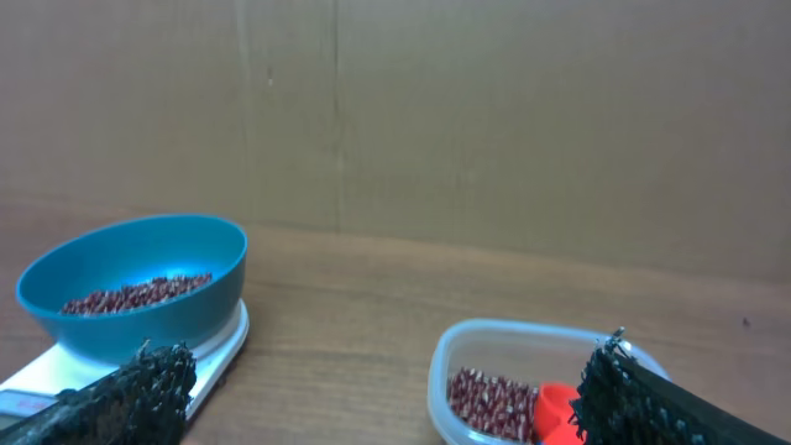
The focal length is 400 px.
- Based on this wrist cam shot, is the bowl at pixel (134, 292) left of where the TCP is now?
A. No
B. Yes
- B. Yes
- How far is it, along the gripper's heading, from the fingertips to the bowl at pixel (134, 292)?
A. 25 centimeters
B. 15 centimeters
- A. 25 centimeters
